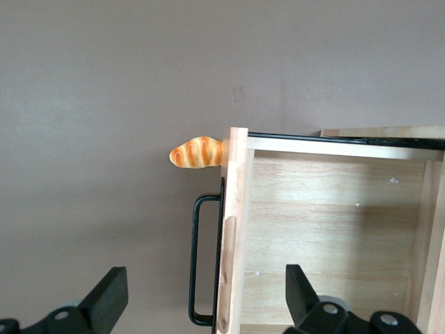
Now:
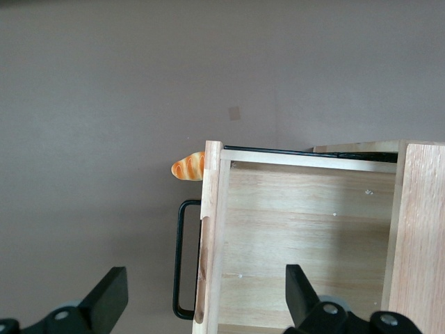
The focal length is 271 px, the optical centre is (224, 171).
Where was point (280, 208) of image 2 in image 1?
[300, 199]
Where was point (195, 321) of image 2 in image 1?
[218, 330]
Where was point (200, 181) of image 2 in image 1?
[202, 169]
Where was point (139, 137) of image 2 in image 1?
[131, 121]
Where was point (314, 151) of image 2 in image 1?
[323, 135]
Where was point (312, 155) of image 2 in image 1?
[340, 142]
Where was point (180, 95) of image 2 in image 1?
[177, 73]
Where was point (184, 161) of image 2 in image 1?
[184, 147]
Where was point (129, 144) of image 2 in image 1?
[120, 129]
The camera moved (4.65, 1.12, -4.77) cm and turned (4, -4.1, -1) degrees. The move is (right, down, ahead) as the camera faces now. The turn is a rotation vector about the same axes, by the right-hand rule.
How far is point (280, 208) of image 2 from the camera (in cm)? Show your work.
In image 1: (300, 199)
Lens distortion: small
Without the rotation = (300, 199) rotated by (-4, 4.1, 1) degrees = (322, 221)
Disparity in x = 322 - 280 = 42 px
Pixels from centre = 322 - 224 = 98 px
Depth = (focal length * move right - pixels from centre * move ahead) / disparity = (271 * 4.65 - 98 * (-4.77)) / 42 = (1260.15 - (-467.46)) / 42 = 1727.61 / 42 = 41.1 cm
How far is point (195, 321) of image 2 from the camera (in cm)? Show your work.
In image 1: (218, 330)
Lens distortion: small
Without the rotation = (218, 330) rotated by (-4, 4.1, 1) degrees = (235, 357)
Disparity in x = 235 - 195 = 40 px
Pixels from centre = 235 - 224 = 11 px
Depth = (focal length * move right - pixels from centre * move ahead) / disparity = (271 * 4.65 - 11 * (-4.77)) / 40 = (1260.15 - (-52.47)) / 40 = 1312.62 / 40 = 32.8 cm
